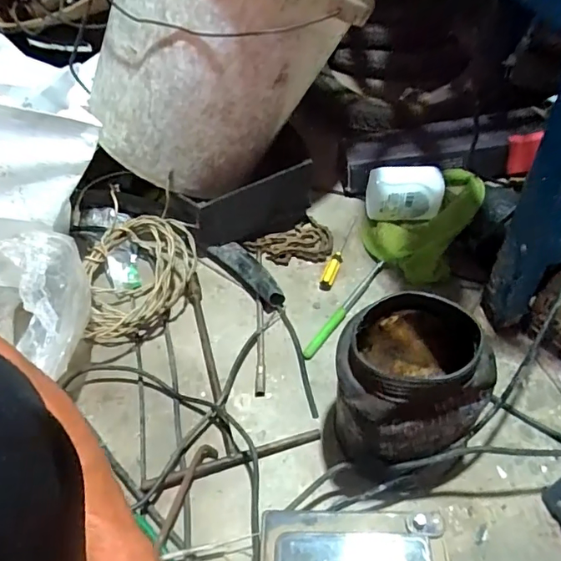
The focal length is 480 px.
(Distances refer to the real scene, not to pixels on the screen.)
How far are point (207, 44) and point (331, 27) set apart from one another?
156 millimetres

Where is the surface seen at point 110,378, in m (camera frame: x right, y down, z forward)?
(-0.220, 0.127, 0.618)

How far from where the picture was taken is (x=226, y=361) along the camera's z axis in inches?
24.36

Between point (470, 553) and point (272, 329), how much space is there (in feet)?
1.112

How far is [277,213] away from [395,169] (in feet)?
0.647

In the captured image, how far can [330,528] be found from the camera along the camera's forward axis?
0.396 m

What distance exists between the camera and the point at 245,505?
50.2 centimetres

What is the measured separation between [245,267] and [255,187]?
0.125m

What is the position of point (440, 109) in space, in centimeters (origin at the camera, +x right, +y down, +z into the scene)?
(29.8, -31.8, 88.8)

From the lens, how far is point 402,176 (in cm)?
74.0

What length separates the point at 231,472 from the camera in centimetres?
52.5

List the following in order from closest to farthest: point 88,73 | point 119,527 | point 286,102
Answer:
point 119,527, point 286,102, point 88,73

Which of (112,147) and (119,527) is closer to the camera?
(119,527)

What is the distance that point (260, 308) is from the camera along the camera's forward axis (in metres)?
0.677

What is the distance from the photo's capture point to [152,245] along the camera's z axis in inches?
31.33

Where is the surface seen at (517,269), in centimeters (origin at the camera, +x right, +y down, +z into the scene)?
(27.5, -1.3, 55.4)

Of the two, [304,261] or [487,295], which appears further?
[304,261]

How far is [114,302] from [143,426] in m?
0.216

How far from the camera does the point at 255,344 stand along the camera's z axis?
2.099 feet

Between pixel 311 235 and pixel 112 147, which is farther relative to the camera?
pixel 311 235

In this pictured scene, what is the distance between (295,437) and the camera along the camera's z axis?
0.542m

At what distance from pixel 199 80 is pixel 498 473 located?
1.836ft

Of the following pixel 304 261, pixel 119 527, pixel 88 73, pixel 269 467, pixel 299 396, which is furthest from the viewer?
pixel 88 73
